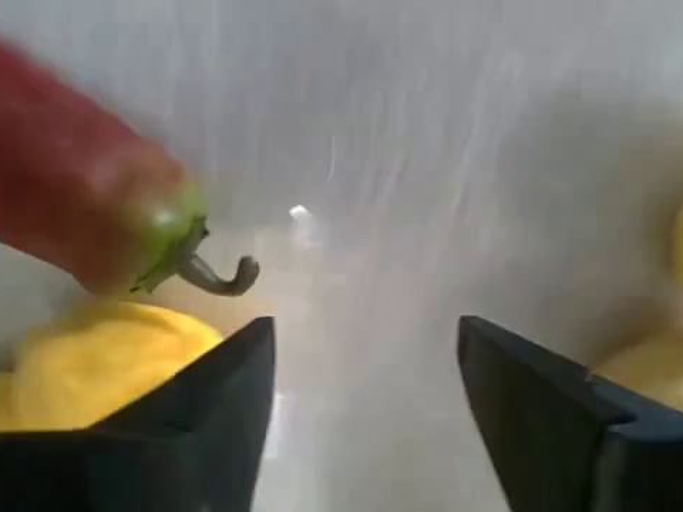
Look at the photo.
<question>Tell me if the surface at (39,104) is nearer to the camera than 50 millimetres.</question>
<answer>No</answer>
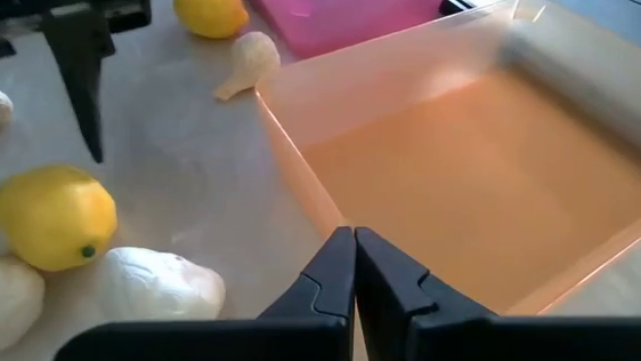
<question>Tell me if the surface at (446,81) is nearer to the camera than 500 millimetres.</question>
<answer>Yes</answer>
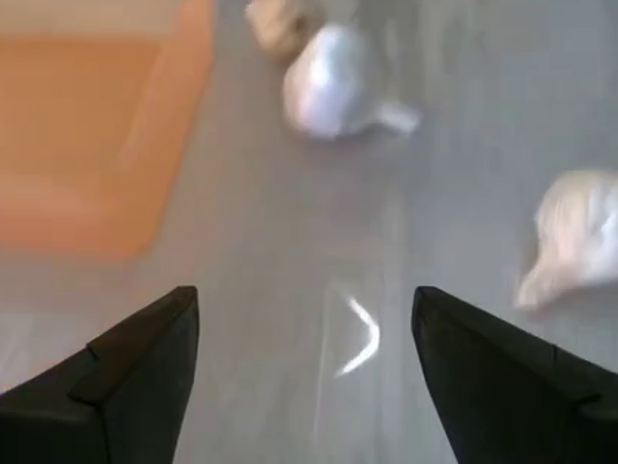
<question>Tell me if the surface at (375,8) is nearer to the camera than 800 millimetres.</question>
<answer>Yes</answer>
